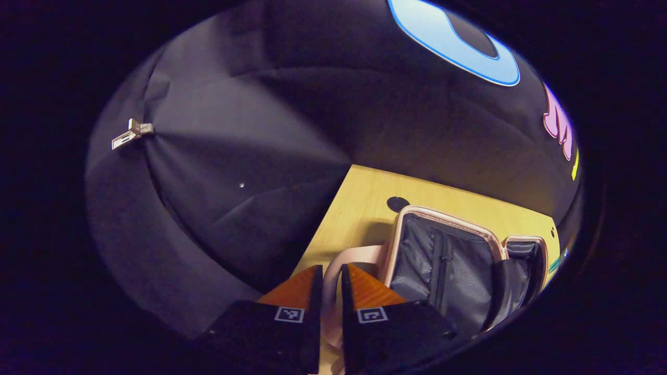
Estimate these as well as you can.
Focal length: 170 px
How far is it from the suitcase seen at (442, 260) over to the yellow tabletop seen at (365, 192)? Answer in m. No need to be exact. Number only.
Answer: 0.24
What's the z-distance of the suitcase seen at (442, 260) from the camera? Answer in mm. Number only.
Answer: 174
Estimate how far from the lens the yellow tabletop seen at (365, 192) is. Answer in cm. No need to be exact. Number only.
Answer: 38
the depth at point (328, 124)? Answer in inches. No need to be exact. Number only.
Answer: 13
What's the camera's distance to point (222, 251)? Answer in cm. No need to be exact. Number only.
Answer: 31
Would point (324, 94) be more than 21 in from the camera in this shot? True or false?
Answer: False
